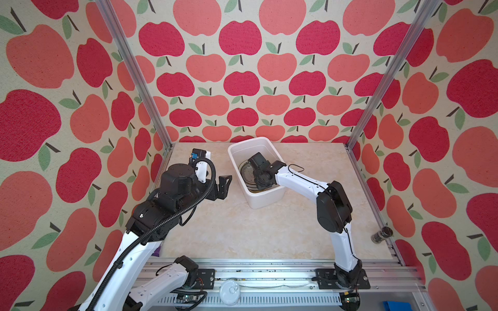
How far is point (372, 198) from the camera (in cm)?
104.1
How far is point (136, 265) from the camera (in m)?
0.385
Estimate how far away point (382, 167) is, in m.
0.967
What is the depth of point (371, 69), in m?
0.907
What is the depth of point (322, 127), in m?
1.177
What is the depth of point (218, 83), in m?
0.964
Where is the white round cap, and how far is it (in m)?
(230, 290), 0.682 m
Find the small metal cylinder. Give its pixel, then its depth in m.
(377, 237), 0.827 m
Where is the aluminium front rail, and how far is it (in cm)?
(282, 283), 75.1 cm
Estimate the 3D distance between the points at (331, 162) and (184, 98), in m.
0.924
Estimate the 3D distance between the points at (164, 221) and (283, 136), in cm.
97.9
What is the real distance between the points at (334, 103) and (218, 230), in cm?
90.6
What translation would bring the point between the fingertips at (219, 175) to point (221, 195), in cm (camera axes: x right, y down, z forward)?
1.8, 5.3, -8.2
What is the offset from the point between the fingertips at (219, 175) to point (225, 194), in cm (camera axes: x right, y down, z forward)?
3.1, 4.9, -8.5
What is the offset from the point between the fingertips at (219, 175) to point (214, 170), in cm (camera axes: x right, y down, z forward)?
1.9, -2.4, -19.4
